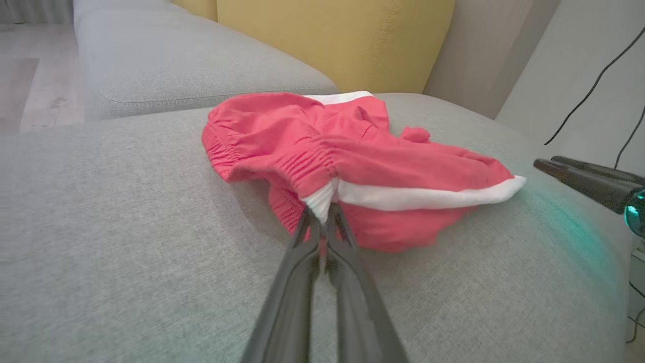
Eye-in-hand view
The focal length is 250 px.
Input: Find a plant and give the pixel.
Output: I can't spot any plant.
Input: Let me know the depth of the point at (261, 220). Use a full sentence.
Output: From the viewpoint of this photo, the point at (261, 220) is 0.17 m away.
